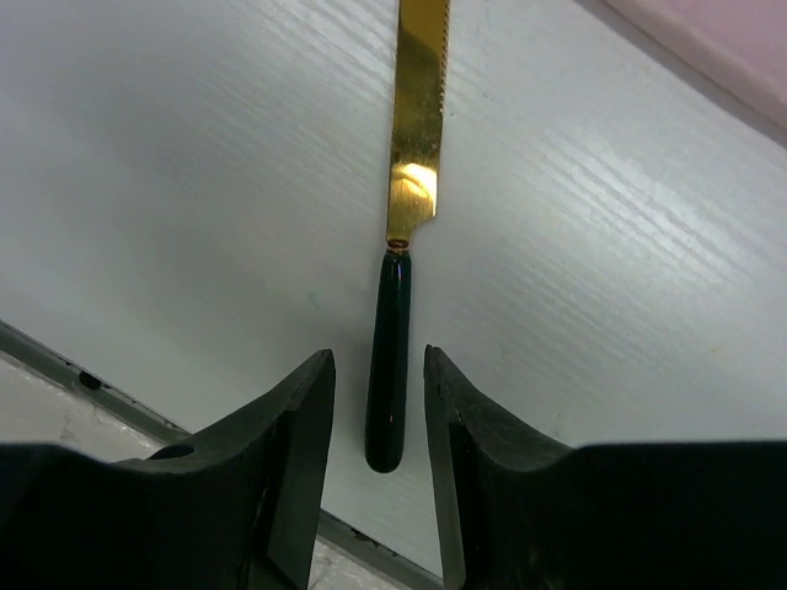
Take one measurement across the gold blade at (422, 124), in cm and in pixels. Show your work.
Physical size ≈ 1.5 cm
Endpoints: (393, 123), (441, 126)
Size in the image = sqrt((441 - 393)^2 + (126 - 123)^2) = 48 px
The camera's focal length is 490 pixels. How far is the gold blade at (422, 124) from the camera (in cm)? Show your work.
Depth = focal length * physical size / size in the image = 490 * 1.5 / 48 = 15.3 cm
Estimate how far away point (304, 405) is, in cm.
10.1
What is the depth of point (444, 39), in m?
0.149
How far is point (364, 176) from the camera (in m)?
0.162
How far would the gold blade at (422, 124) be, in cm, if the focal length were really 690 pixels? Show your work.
Depth = focal length * physical size / size in the image = 690 * 1.5 / 48 = 21.6 cm
